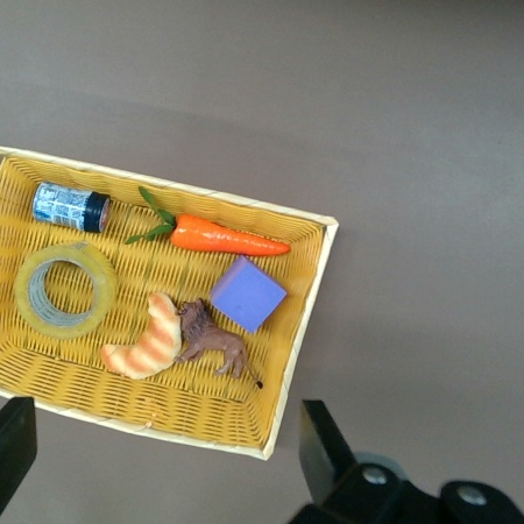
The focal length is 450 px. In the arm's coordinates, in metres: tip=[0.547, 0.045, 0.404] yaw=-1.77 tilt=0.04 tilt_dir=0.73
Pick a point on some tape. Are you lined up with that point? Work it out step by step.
Tape: at (50, 320)
Spot straight below the gripper: (199, 263)
Gap right in the image ≈ -0.176 m
Gap up in the image ≈ -0.060 m
Image right, in the arm's axes = (cos(yaw), sin(yaw)) = (cos(-1.77), sin(-1.77)) = (-0.198, -0.980)
Image up, in the arm's axes = (-sin(yaw), cos(yaw)) = (0.980, -0.198)
Move = gap right × image right + gap up × image up = -0.176 × (-0.198, -0.980) + (-0.060) × (0.980, -0.198) = (-0.024, 0.184) m
Goal = tip + move = (0.547, 0.045) + (-0.024, 0.184) = (0.523, 0.229) m
Distance to move = √((-0.024)² + 0.184²) = 0.186 m
Lined up (within 0.02 m)? 0.186 ≥ 0.02, so no
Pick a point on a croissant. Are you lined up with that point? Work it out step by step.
Croissant: at (150, 355)
Spot straight below the gripper: (199, 263)
Gap right in the image ≈ -0.059 m
Gap up in the image ≈ -0.105 m
Image right, in the arm's axes = (cos(yaw), sin(yaw)) = (cos(-1.77), sin(-1.77)) = (-0.198, -0.980)
Image up, in the arm's axes = (-sin(yaw), cos(yaw)) = (0.980, -0.198)
Move = gap right × image right + gap up × image up = -0.059 × (-0.198, -0.980) + (-0.105) × (0.980, -0.198) = (-0.091, 0.079) m
Goal = tip + move = (0.547, 0.045) + (-0.091, 0.079) = (0.456, 0.124) m
Distance to move = √((-0.091)² + 0.079²) = 0.121 m
Lined up (within 0.02 m)? 0.121 ≥ 0.02, so no
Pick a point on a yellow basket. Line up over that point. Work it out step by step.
Yellow basket: at (184, 404)
Spot straight below the gripper: (199, 263)
Gap right in the image ≈ -0.021 m
Gap up in the image ≈ -0.174 m
Image right, in the arm's axes = (cos(yaw), sin(yaw)) = (cos(-1.77), sin(-1.77)) = (-0.198, -0.980)
Image up, in the arm's axes = (-sin(yaw), cos(yaw)) = (0.980, -0.198)
Move = gap right × image right + gap up × image up = -0.021 × (-0.198, -0.980) + (-0.174) × (0.980, -0.198) = (-0.166, 0.055) m
Goal = tip + move = (0.547, 0.045) + (-0.166, 0.055) = (0.381, 0.100) m
Distance to move = √((-0.166)² + 0.055²) = 0.175 m
Lined up to begin with (within 0.02 m)? 0.175 ≥ 0.02, so no
